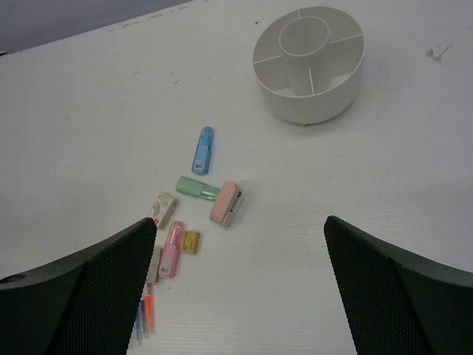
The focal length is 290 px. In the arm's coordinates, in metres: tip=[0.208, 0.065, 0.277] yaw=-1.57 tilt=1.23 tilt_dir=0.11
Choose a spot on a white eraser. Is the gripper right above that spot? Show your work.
White eraser: at (163, 208)
Spot straight below the gripper: (304, 258)
Offset right in the picture ≈ -0.213 m
Offset up in the picture ≈ 0.080 m
Picture right, in the arm's axes = (cos(yaw), sin(yaw)) = (cos(-1.57), sin(-1.57)) = (0.001, -1.000)
Picture up, in the arm's axes = (-sin(yaw), cos(yaw)) = (1.000, 0.001)
Move = offset right * picture right + offset up * picture up = -0.213 * (0.001, -1.000) + 0.080 * (1.000, 0.001) = (0.080, 0.213) m
Target = tip + move = (0.208, 0.065) + (0.080, 0.213) = (0.288, 0.278) m
Length of the move = sqrt(0.080^2 + 0.213^2) = 0.228 m
Lined up (within 0.02 m)? 0.228 >= 0.02, so no
